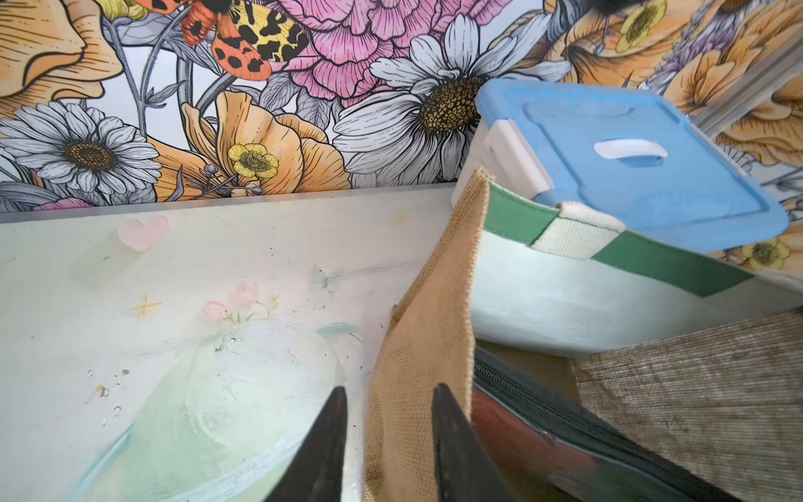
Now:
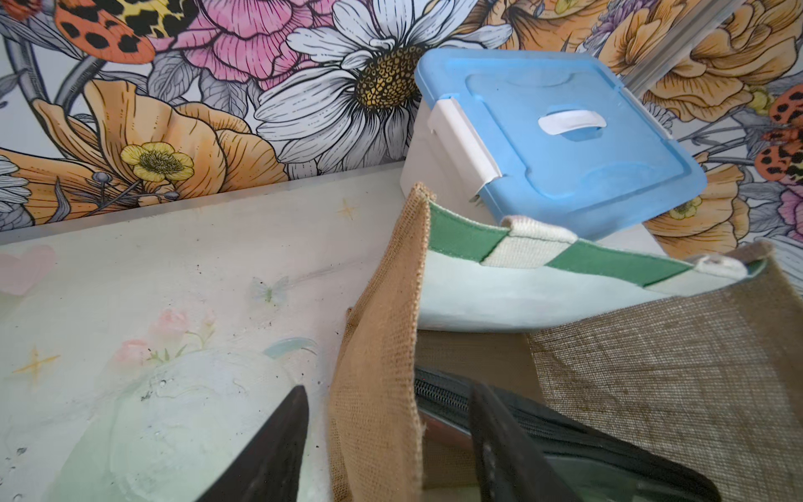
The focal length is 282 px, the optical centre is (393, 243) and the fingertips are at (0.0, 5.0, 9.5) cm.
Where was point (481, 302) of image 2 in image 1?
[528, 301]
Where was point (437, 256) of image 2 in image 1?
[490, 236]
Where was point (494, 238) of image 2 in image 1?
[546, 218]
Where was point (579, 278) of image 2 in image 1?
[629, 280]
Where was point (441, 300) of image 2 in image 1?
[489, 292]
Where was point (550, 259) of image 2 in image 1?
[598, 249]
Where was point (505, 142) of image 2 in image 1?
[559, 160]
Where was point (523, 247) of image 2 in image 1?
[572, 231]
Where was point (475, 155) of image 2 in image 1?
[529, 169]
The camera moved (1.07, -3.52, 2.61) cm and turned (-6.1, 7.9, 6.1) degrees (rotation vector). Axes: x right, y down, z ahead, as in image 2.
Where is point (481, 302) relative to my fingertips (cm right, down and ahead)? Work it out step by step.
Match in image 1: (528, 301)
Lens distortion: small
With the camera's turn undone = (528, 301) rotated by (6.1, -7.9, -6.1) degrees = (485, 256)
Disparity in y = 256 − 302 = -46 px
Pixels from centre = 256 − 243 = 13 px
Depth = (focal length × move down − pixels from centre × move ahead) ÷ disparity = (282 × (-3.52) − 13 × 2.61) ÷ (-46) = (-992.64 − 33.93) ÷ (-46) = -1026.57 ÷ (-46) = 22.3 cm
Right of the camera ≈ 7.0 cm
Down from the camera ≈ 4.4 cm
Offset = (right, down, depth) − fingertips = (7.0, 4.4, 22.3) − (0.0, 5.0, 9.5) = (7.0, -0.6, 12.8) cm
Between the fingers? no
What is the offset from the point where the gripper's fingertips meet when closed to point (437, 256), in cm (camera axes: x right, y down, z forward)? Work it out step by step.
Match in image 1: (490, 236)
Lens distortion: small
With the camera's turn undone = (490, 236) rotated by (6.1, -7.9, -6.1) degrees = (446, 199)
Disparity in y = 199 − 256 = -57 px
Pixels from centre = 199 − 243 = -44 px
Depth = (focal length × move down − pixels from centre × move ahead) ÷ disparity = (282 × (-3.52) − (-44) × 2.61) ÷ (-57) = (-992.64 − (-114.84)) ÷ (-57) = -877.8 ÷ (-57) = 15.4 cm
Right of the camera = (x − centre x) × depth ÷ focal length = (437 − 393) × 15.4 ÷ 282 = 2.4 cm
Down from the camera = (y − centre y) × depth ÷ focal length = (256 − 243) × 15.4 ÷ 282 = 0.7 cm
Offset = (right, down, depth) − fingertips = (2.4, 0.7, 15.4) − (0.0, 5.0, 9.5) = (2.4, -4.3, 5.9) cm
Between the fingers? no
